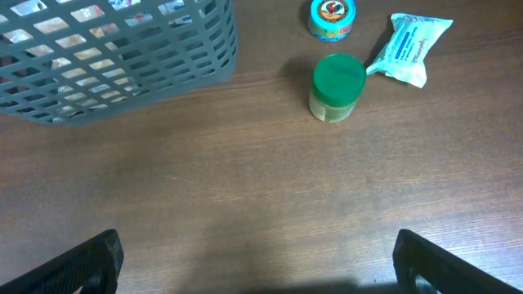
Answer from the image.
Which of the small round tin at (333, 12) and the green-lidded jar is the closer one to the gripper's fingertips?
Answer: The green-lidded jar
In the wrist camera image, does the small round tin at (333, 12) need to be moved right or left to be at the white-blue pouch?
Answer: Right
The green-lidded jar stays where it is. Does the white-blue pouch need to move up or down in the image to get there?
Answer: Down
After a forward step of 79 centimeters, would the gripper's fingertips sit short of the white-blue pouch? Write 1 for yes and 0 for no.
Answer: 0
